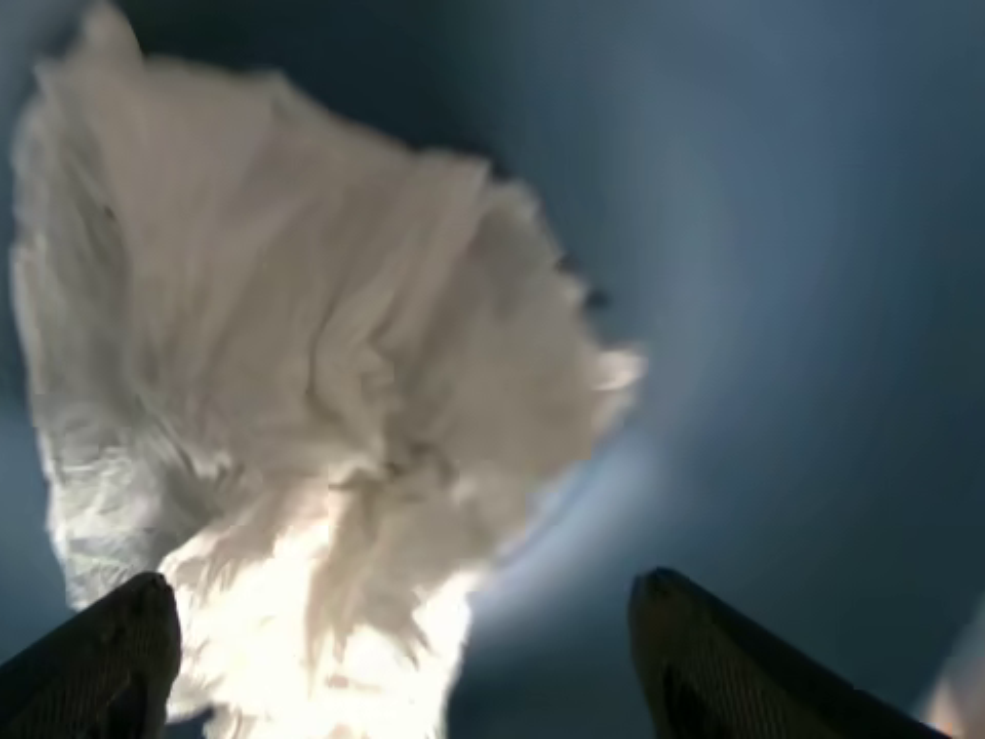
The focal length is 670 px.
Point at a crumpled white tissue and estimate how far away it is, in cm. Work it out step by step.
Location: (312, 391)
Edges: (16, 311), (527, 524)
Size in pixels = √((527 − 16)² + (524 − 311)²) = 554 px
True size ≈ 9.1 cm
Depth = focal length × true size / size in pixels = 670 × 9.1 / 554 = 11.0 cm
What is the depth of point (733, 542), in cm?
11.8
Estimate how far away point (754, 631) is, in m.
0.071
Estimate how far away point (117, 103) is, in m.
0.098
